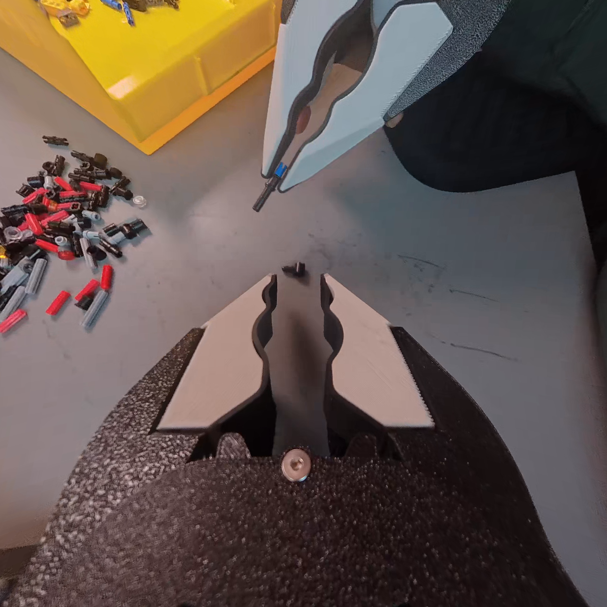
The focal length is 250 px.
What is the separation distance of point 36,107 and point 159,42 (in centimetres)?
11.9

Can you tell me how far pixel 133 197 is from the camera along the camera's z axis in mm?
187

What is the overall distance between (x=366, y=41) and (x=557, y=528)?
0.291 m

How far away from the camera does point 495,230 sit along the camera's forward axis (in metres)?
0.190

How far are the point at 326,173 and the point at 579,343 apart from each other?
20.9cm

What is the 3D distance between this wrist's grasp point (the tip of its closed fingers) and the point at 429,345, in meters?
0.091

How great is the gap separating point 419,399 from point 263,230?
151mm

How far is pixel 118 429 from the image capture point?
0.203 feet

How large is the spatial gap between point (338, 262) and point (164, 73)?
15.8 centimetres

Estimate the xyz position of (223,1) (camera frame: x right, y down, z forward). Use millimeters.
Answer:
(-80, -302, 254)

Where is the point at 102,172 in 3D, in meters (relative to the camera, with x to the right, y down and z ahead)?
(-0.146, -0.095, 0.185)

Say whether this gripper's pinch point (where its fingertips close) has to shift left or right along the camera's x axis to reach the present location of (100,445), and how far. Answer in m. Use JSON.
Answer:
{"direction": "left", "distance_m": 0.047}

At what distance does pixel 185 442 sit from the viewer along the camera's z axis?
6.0 centimetres

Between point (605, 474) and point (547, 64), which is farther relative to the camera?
point (547, 64)

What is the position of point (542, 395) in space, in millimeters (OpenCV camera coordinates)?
(145, 56, 155)

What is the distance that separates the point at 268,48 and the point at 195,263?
181 mm

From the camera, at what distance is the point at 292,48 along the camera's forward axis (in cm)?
12.0

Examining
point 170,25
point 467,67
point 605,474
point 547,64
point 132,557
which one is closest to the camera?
point 132,557

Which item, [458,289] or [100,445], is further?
[458,289]

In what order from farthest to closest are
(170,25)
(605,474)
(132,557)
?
(170,25)
(605,474)
(132,557)

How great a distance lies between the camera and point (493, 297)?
0.173 metres

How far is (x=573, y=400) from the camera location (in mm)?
154

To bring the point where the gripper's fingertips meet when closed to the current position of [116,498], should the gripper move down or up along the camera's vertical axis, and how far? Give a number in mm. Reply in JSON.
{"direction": "down", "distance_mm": 53}

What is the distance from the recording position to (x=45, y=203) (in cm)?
17.7

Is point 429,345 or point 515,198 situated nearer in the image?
point 429,345

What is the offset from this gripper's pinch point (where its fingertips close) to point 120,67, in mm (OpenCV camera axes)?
(-158, -189, 67)

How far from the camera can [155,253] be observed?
0.572 ft
